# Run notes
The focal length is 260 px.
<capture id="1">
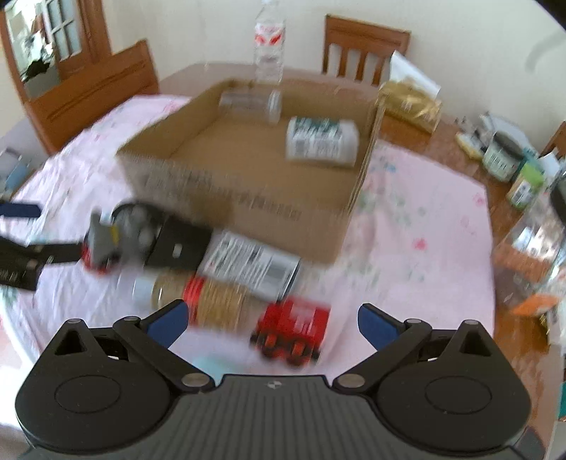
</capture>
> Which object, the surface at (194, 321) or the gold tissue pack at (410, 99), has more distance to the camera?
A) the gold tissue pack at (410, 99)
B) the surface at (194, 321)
A
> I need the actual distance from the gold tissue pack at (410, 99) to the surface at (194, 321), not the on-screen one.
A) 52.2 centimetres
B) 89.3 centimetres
A
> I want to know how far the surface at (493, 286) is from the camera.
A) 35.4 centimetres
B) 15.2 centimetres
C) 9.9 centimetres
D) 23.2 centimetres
D
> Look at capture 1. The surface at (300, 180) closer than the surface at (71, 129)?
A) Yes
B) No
A
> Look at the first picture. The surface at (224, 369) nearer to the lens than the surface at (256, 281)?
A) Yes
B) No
A
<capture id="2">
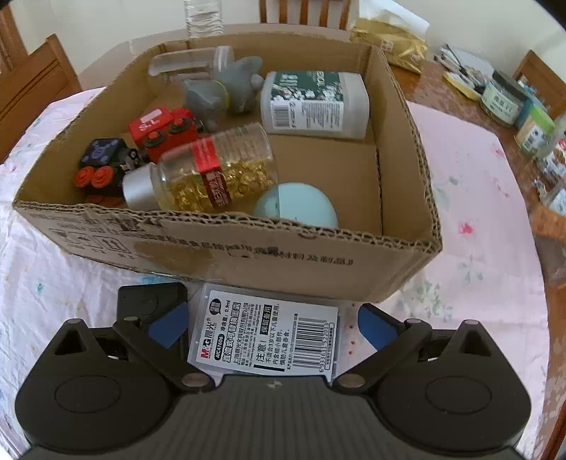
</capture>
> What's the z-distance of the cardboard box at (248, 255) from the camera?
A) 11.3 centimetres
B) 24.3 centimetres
A
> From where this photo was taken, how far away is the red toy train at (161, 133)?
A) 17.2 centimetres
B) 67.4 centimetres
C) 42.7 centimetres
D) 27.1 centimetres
A
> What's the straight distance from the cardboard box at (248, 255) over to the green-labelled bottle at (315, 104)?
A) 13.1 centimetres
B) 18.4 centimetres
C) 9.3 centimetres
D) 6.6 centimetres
A
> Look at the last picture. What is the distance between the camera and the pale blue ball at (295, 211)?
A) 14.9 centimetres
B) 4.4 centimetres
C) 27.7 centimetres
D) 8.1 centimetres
A
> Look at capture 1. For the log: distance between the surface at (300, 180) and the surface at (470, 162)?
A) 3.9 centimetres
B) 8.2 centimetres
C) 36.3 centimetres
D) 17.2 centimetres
C
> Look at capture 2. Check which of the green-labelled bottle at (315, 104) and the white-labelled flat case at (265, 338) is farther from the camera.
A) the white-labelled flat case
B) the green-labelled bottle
B
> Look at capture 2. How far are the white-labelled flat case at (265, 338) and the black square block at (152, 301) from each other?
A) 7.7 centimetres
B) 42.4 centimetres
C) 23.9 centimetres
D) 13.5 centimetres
A
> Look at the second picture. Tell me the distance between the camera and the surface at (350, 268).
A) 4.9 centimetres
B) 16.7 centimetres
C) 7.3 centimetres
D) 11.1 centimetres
D
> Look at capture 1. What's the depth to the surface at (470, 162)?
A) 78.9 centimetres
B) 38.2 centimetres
B
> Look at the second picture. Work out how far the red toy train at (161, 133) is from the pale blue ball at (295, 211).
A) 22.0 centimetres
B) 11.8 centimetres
B
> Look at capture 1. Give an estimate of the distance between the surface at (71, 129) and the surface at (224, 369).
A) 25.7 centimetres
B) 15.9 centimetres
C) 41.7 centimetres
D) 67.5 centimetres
D
